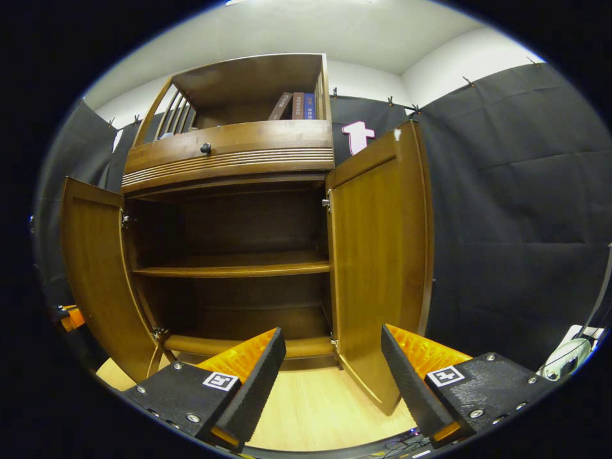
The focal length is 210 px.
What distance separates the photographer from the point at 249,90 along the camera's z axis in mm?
708

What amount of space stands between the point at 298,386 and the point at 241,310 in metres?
0.49

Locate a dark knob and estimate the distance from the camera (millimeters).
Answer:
(206, 148), 399 millimeters

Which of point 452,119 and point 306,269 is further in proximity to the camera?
point 452,119

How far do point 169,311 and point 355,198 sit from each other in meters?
0.77

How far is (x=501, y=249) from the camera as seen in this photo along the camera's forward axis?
0.61 meters

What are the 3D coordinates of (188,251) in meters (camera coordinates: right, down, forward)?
(-0.530, 0.106, 0.804)

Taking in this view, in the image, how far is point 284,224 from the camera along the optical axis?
0.85 metres

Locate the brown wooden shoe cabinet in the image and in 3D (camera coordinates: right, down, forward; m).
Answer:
(232, 159), at (-0.170, -0.178, 0.420)

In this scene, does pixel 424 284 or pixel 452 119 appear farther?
pixel 452 119

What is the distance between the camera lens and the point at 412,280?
0.18 m

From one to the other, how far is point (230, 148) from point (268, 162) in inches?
4.09

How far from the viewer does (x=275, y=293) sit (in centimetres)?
87.7

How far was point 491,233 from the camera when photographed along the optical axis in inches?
26.66

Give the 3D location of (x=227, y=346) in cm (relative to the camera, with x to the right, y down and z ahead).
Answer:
(-26.8, 42.0, 52.4)

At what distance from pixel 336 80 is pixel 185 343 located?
222.8 centimetres

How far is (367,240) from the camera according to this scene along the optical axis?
0.943ft

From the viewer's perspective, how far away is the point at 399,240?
203 millimetres
